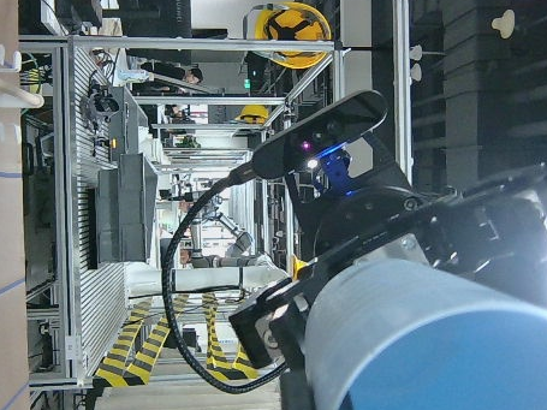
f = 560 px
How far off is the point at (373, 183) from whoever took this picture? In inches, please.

About 12.6 in

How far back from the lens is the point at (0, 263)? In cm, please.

About 112.7 cm

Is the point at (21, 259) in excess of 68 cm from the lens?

Yes

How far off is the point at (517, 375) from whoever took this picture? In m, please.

About 0.175 m

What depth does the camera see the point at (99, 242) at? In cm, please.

About 201.4 cm

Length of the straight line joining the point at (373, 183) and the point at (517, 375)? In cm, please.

About 16.1 cm

